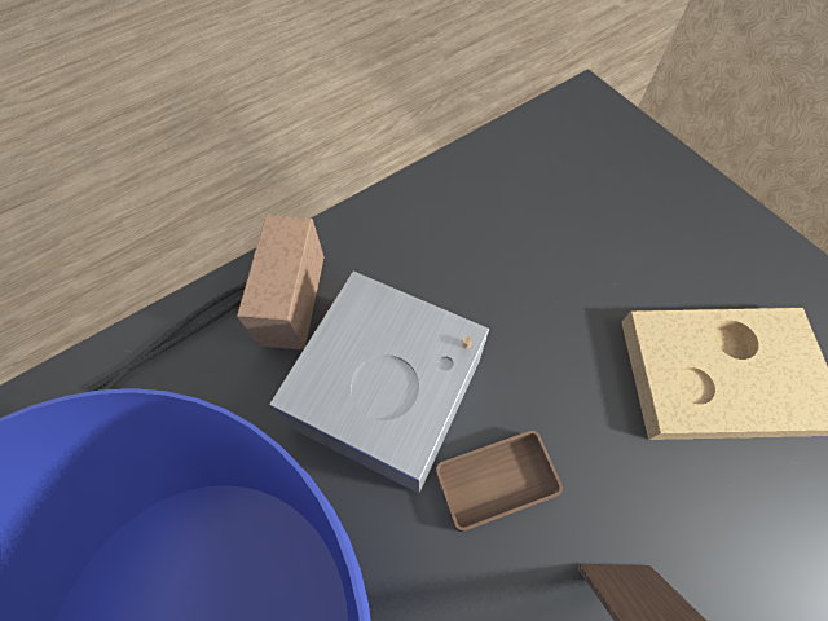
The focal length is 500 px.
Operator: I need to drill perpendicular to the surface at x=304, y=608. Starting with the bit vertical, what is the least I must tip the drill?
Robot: 0 degrees
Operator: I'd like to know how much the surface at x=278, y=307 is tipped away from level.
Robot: 0 degrees
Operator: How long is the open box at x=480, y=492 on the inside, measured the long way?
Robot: 7.0 cm
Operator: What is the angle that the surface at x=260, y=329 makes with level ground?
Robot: 90 degrees
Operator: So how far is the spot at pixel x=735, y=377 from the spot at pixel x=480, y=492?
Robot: 19.6 cm
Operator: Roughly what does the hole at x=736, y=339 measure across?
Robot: 3.1 cm
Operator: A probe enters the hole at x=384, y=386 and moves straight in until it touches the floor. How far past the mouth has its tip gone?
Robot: 0.4 cm
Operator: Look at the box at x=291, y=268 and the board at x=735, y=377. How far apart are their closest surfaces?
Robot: 24.2 cm
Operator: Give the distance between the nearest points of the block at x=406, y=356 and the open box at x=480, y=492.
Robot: 0.4 cm
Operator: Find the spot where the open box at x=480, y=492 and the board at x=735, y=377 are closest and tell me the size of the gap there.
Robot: 7.5 cm
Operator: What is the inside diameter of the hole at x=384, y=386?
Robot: 4.2 cm
